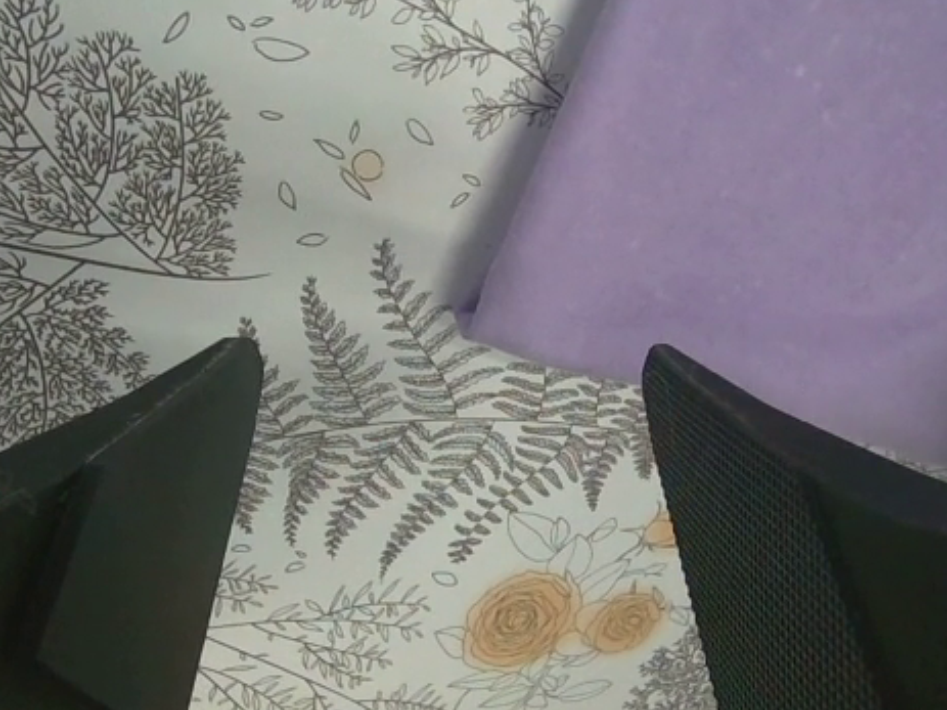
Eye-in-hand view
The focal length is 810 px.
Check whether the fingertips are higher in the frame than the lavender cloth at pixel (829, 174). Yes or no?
No

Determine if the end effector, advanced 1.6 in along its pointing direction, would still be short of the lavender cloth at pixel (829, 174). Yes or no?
Yes

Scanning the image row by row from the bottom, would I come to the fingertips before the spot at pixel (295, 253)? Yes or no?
Yes

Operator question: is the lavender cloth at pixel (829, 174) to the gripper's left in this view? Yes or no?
No

